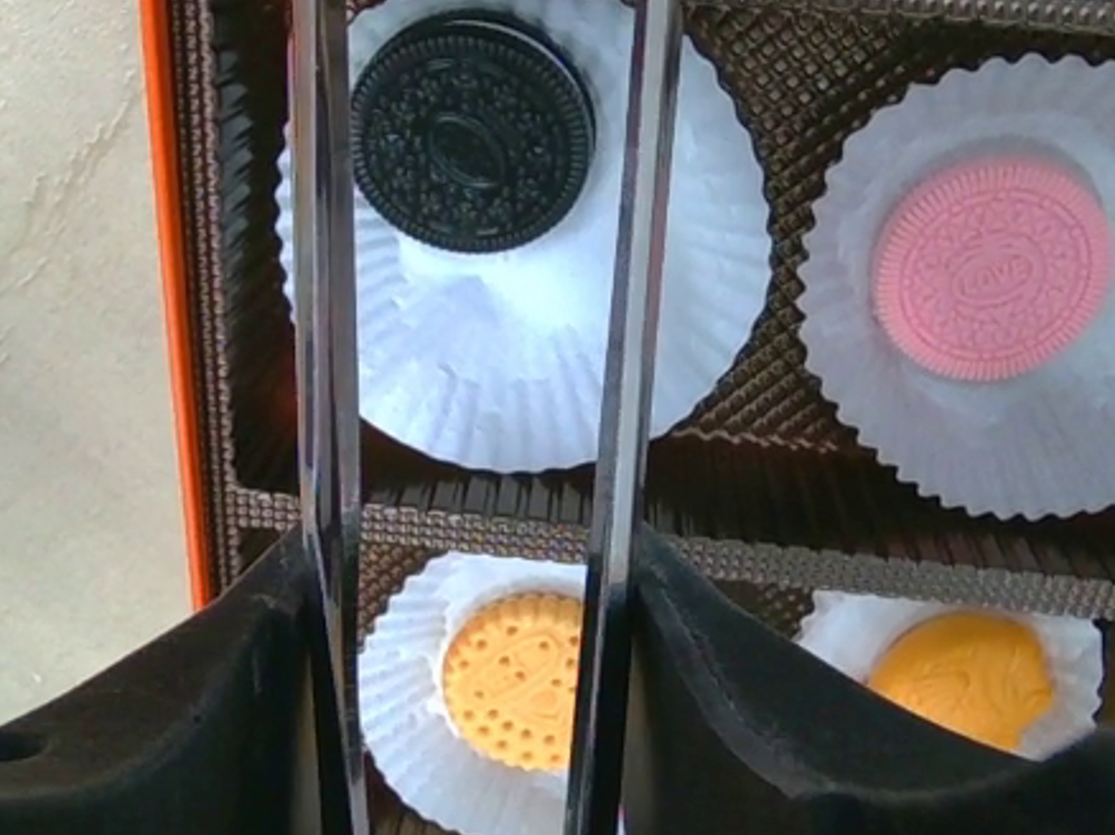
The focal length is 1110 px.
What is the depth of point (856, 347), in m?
0.214
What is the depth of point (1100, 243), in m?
0.207
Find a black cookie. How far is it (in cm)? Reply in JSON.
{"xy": [474, 98], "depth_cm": 19.7}
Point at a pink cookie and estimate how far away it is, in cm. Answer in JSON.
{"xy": [991, 266], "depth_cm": 21.2}
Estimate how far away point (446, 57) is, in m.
0.194
